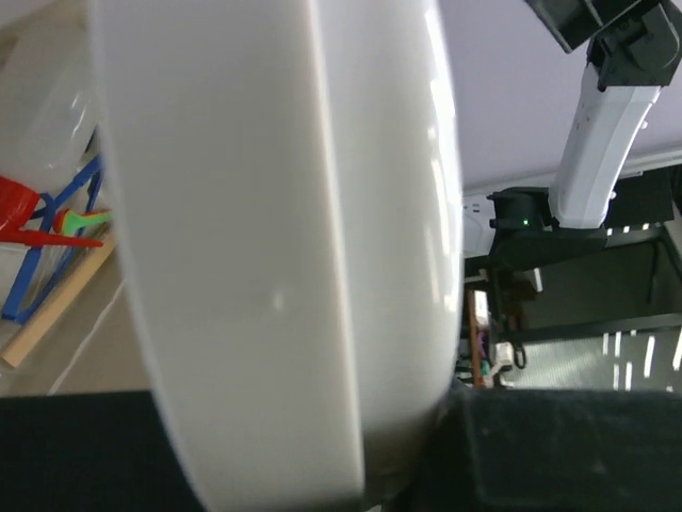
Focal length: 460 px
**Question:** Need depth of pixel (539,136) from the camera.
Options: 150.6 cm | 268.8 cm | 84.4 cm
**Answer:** 84.4 cm

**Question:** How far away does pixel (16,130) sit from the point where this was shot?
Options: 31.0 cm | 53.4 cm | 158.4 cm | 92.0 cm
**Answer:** 31.0 cm

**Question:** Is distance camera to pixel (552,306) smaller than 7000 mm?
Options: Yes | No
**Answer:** Yes

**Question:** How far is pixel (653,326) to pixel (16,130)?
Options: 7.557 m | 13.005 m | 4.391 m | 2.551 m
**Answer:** 4.391 m

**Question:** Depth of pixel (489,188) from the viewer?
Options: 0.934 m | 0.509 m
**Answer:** 0.934 m

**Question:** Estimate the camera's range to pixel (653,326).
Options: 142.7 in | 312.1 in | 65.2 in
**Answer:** 142.7 in

